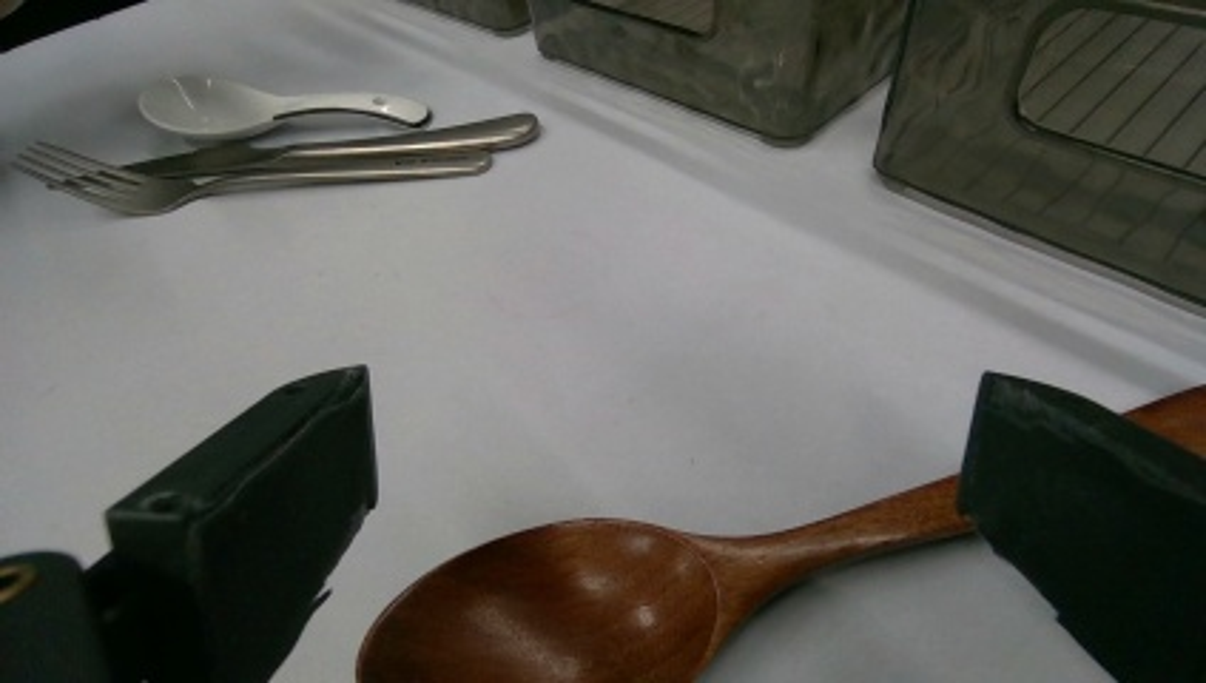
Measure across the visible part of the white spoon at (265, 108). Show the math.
Physical size ≈ 13.1 cm
Edges: (140, 108), (428, 108)
Apparent size = 428 - 140 = 288 px
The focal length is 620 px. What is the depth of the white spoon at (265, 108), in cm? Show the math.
Depth = focal length × physical size / apparent size = 620 × 13.1 / 288 = 28.2 cm
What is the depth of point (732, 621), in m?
0.109
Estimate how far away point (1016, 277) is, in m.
0.161
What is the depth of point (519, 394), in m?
0.163
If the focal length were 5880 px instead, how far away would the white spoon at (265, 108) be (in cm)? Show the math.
Depth = focal length × physical size / apparent size = 5880 × 13.1 / 288 = 267.5 cm
